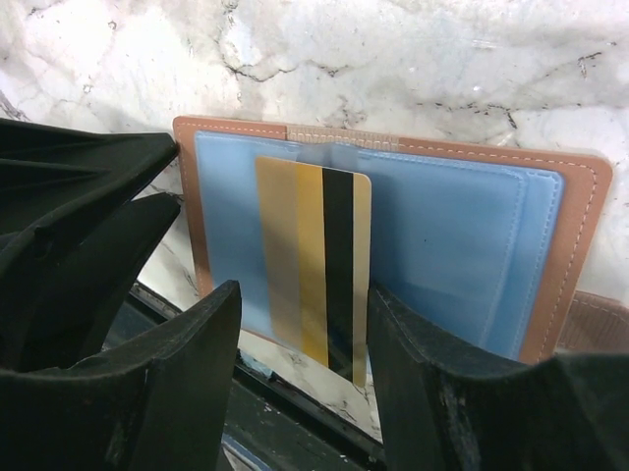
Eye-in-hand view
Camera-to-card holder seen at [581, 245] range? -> Approximately 10.8 cm
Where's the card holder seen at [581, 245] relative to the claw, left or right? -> Right
